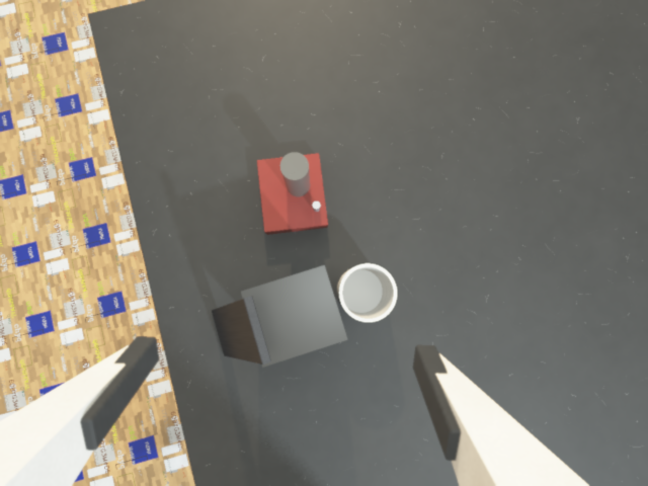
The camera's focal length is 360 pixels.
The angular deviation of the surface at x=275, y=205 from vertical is 90°.
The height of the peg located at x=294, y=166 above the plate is 6 centimetres.
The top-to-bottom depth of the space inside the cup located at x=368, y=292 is 5 centimetres.
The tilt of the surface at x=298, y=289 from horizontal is 0°.
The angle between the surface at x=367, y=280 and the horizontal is 0°.
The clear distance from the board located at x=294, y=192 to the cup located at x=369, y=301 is 5 centimetres.
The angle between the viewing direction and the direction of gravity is 6°.
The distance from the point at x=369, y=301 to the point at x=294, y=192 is 13 centimetres.
